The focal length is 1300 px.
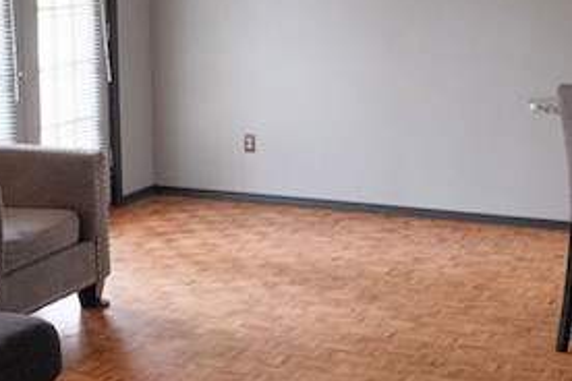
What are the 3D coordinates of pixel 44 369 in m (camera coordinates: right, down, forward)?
(-0.64, 0.48, 3.43)

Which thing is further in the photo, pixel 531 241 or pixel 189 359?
pixel 531 241

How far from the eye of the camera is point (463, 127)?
265 inches

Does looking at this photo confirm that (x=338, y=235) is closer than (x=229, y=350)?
No

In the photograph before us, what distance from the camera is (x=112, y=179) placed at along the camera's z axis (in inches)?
276

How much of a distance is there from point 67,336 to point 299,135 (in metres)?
2.61

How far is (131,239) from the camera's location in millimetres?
6337

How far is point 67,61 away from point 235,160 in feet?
4.05

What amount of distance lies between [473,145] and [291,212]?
1.03 m

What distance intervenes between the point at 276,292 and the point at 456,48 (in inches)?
76.3

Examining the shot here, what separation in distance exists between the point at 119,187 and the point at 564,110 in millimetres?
3216

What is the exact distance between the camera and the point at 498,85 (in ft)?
21.7

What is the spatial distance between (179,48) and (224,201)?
894 millimetres

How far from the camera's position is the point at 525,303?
526cm

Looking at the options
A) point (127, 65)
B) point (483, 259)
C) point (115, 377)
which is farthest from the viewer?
point (127, 65)

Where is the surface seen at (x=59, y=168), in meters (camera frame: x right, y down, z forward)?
(-0.87, -0.08, 4.94)

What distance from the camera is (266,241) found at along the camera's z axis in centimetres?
631

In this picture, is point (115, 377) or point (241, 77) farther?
point (241, 77)

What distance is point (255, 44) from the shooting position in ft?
23.2

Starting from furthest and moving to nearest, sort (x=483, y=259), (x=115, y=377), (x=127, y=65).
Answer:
(x=127, y=65)
(x=483, y=259)
(x=115, y=377)

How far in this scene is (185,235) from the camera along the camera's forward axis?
6.44 meters

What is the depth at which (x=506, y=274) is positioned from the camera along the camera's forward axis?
5.71m

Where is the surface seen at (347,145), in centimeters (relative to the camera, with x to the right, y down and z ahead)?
(33, -24, 700)
